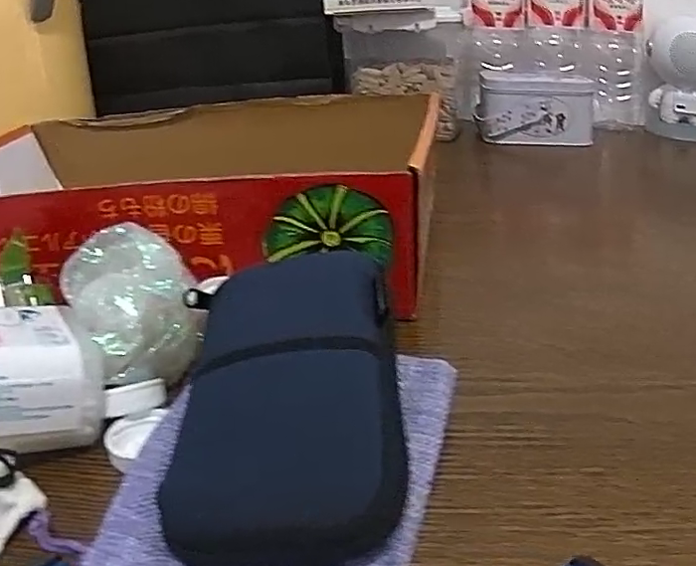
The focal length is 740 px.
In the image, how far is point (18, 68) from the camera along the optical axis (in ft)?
1.912

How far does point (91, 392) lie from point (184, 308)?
2.04 inches

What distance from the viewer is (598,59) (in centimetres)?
71.0

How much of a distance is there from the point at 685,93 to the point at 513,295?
19.53 inches

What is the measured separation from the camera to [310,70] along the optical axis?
0.693m

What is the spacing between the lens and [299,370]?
0.755 ft

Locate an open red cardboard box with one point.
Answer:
(159, 228)

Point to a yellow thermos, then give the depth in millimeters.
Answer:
[0, 19], 563 millimeters

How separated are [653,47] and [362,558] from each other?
681 mm

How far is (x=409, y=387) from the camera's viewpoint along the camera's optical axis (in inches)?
10.10

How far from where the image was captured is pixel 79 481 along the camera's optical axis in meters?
0.239

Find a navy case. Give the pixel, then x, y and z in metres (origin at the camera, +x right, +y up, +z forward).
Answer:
[288, 407], at (-0.018, -0.037, 0.217)

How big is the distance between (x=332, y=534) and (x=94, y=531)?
84 mm

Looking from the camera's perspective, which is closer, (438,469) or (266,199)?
(438,469)

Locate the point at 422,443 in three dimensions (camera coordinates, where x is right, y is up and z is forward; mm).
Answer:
(24, -52, 237)

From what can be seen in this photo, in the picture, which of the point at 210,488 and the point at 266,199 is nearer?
the point at 210,488

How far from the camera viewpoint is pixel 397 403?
22.2 centimetres

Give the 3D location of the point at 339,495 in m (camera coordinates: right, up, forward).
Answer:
(-0.002, -0.055, 0.188)

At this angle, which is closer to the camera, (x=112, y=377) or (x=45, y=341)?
(x=45, y=341)

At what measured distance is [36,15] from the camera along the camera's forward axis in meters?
0.568
